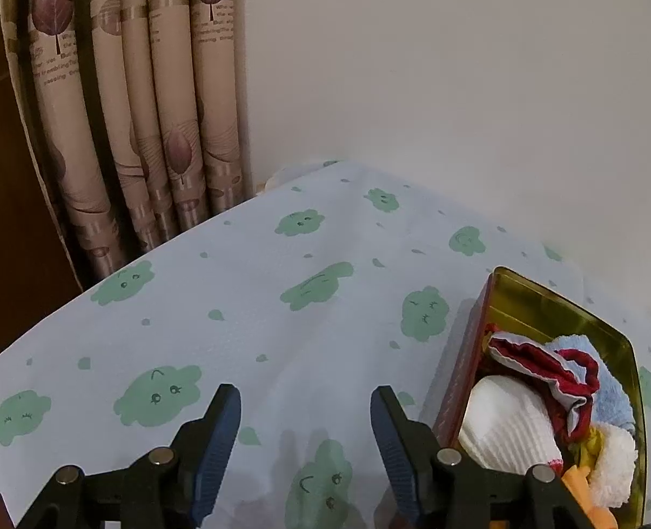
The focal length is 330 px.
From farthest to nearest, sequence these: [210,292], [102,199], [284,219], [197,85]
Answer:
[197,85] → [102,199] → [284,219] → [210,292]

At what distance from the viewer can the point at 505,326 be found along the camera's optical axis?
0.28 m

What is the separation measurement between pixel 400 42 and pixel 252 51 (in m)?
0.30

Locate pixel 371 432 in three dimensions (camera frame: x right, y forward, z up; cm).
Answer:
(3.1, 19.2, -10.6)

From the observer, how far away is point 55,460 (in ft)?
0.42

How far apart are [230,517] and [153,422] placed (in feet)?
0.25

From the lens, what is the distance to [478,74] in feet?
1.17

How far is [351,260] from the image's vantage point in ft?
1.06

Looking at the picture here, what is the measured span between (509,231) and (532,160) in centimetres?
10.8

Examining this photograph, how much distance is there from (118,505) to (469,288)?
0.34 m

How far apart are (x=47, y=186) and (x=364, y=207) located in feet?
1.69

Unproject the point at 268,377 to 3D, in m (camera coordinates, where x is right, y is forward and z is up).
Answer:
(-0.038, 0.212, -0.076)

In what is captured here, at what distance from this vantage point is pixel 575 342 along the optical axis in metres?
0.22

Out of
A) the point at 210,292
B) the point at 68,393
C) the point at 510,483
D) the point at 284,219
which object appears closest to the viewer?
the point at 510,483

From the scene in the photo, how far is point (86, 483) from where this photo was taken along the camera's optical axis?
0.177ft

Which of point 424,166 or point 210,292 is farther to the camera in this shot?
point 424,166

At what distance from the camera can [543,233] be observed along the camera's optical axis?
40.3 cm

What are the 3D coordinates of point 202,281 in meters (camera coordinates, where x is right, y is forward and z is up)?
(-0.109, 0.281, -0.014)

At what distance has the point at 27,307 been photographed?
414 mm

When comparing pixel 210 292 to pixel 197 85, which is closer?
pixel 210 292

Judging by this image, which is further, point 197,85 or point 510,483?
point 197,85

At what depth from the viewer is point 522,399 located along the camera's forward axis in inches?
6.88

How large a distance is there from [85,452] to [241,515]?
0.356ft
